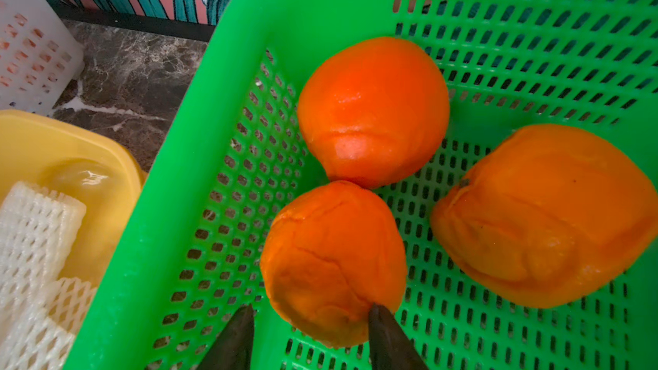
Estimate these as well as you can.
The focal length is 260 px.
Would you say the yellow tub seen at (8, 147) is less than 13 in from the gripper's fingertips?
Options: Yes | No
Yes
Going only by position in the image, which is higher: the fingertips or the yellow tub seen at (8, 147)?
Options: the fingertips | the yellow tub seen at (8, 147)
the yellow tub seen at (8, 147)
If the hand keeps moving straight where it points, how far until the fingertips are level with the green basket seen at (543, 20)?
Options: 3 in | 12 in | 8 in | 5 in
3 in
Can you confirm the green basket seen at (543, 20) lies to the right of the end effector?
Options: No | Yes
Yes
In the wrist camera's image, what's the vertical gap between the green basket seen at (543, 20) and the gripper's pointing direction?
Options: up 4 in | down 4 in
up 4 in
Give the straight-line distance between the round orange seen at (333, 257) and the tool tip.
1 in
